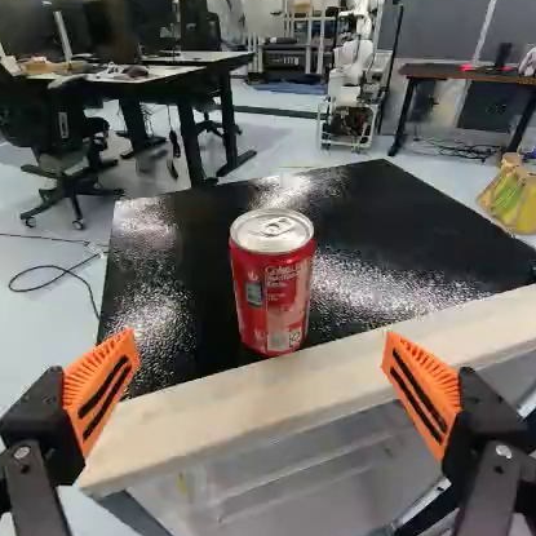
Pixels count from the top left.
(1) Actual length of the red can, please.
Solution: about 113 mm
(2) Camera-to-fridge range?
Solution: about 365 mm
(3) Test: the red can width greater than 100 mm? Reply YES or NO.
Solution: NO
